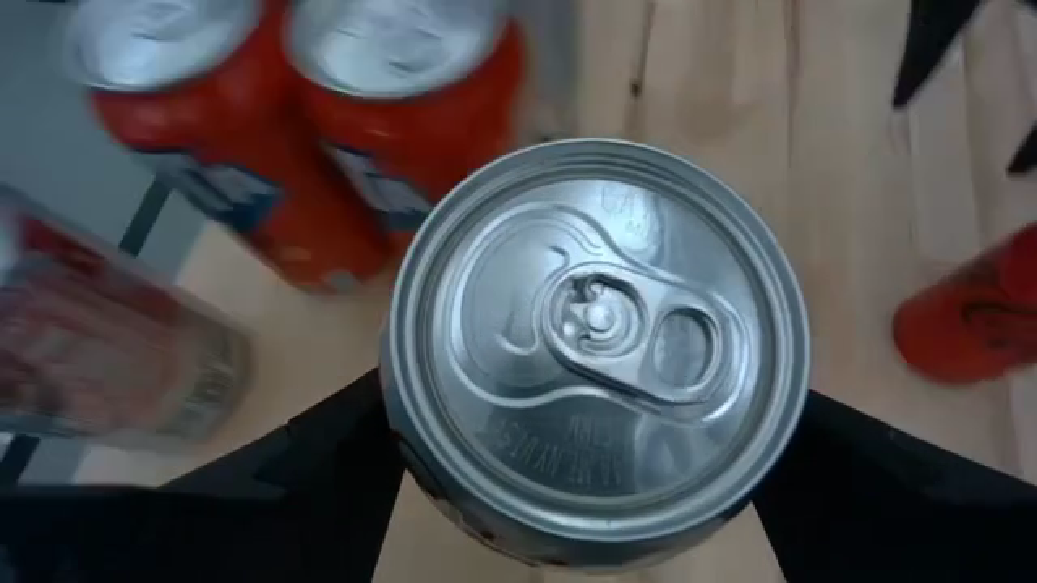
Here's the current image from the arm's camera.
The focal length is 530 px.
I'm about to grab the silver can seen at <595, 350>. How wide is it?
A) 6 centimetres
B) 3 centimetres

A

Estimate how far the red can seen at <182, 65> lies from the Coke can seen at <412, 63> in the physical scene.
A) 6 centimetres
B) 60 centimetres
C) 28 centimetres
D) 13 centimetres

A

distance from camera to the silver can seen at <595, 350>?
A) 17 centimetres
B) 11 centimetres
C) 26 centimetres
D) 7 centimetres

D

